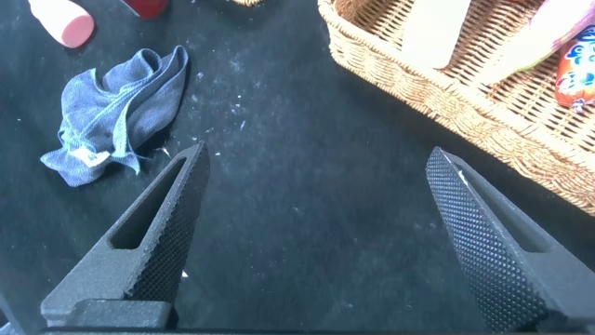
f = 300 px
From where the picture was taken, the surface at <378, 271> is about 25.5 centimetres away.
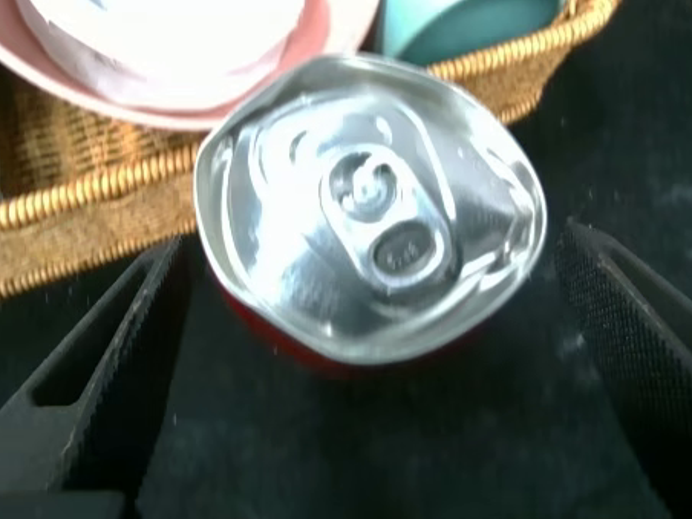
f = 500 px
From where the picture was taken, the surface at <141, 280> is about 9.9 centimetres away.
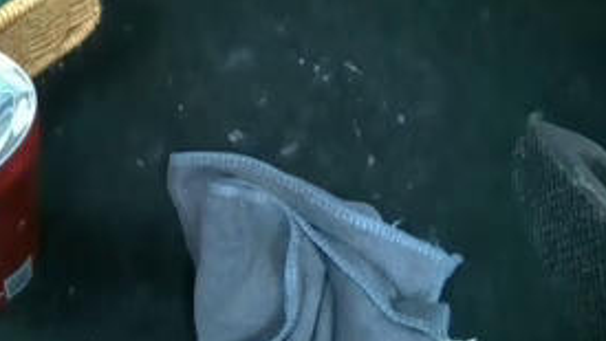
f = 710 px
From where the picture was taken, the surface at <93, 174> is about 34.9 centimetres away.
